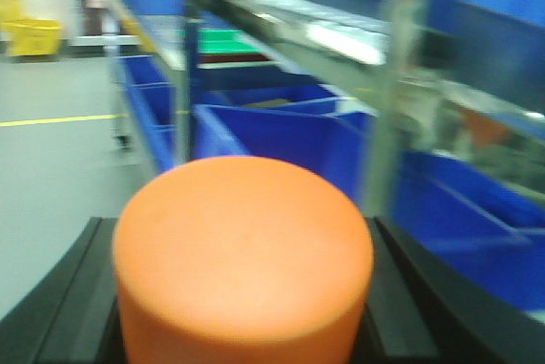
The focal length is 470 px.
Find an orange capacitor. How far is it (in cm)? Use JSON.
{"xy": [241, 246], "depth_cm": 8.2}
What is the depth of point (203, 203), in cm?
9.0
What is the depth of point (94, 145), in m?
2.608
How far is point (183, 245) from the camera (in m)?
0.083
